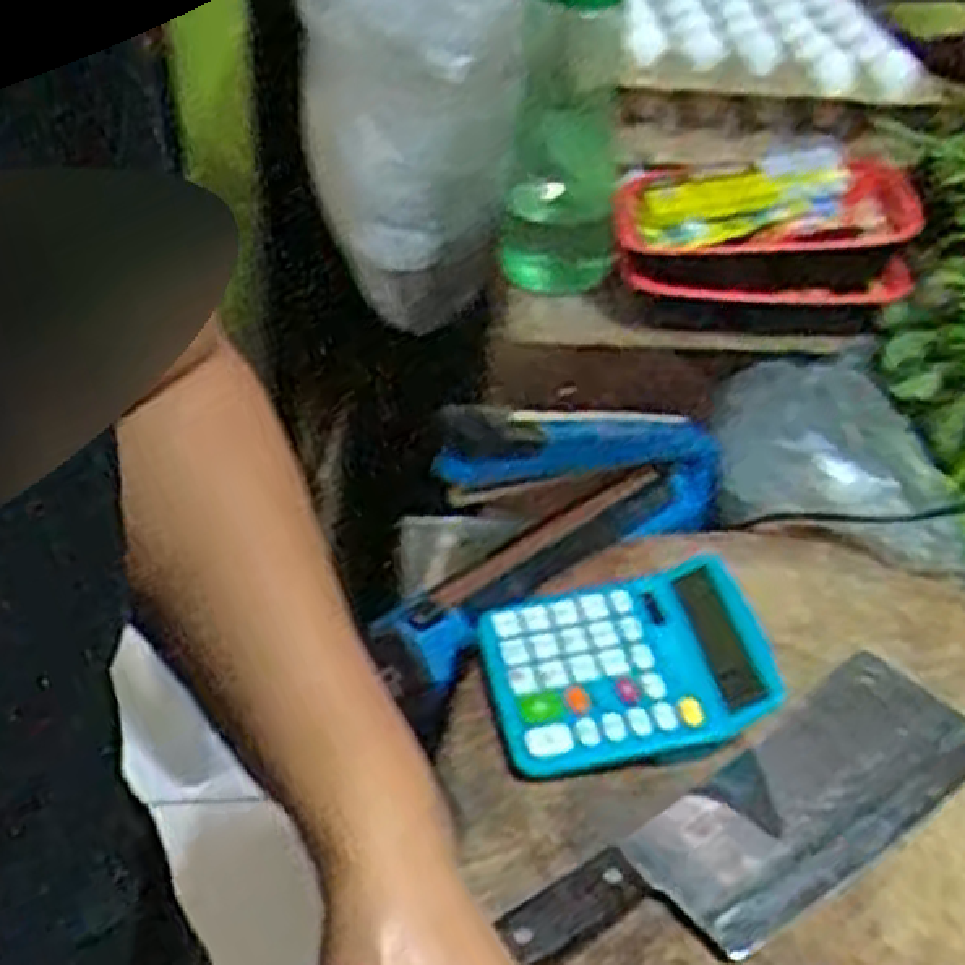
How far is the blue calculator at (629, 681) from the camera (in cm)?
68.1
